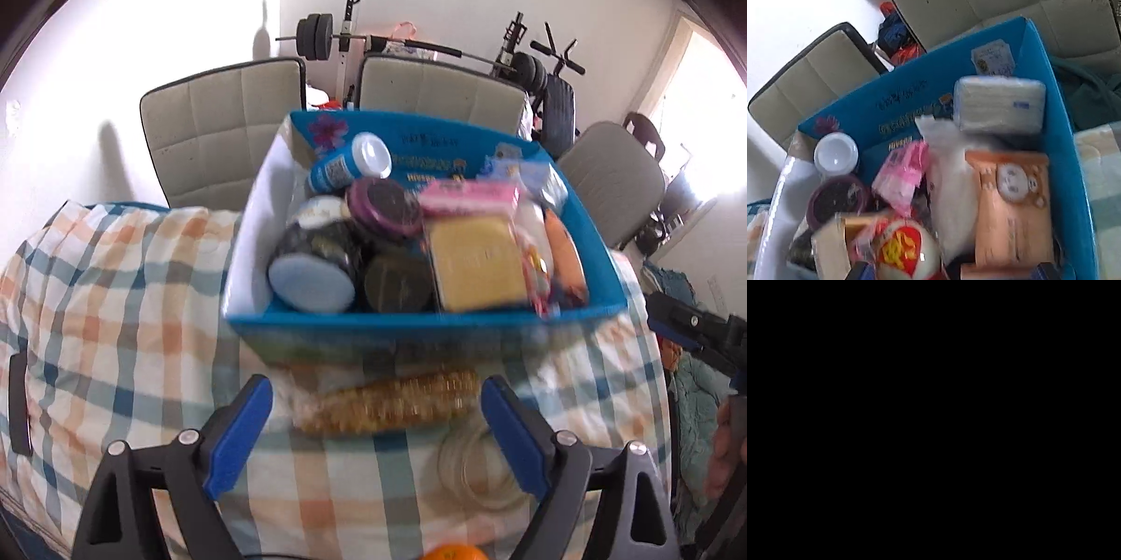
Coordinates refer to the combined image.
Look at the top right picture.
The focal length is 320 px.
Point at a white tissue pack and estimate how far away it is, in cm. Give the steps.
Pixel: (1001, 106)
Edges: (997, 136), (1001, 76)
Size in the image = sqrt((1001 - 997)^2 + (136 - 76)^2) = 60 px
True size ≈ 4.5 cm
Depth = focal length * true size / size in the image = 320 * 4.5 / 60 = 24.0 cm
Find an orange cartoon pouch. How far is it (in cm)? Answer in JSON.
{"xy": [1014, 217], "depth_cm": 19.1}
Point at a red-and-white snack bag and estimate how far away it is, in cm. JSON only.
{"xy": [906, 263], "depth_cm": 20.0}
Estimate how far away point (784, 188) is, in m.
0.360
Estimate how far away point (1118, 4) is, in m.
1.172
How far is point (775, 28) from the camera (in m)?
0.964
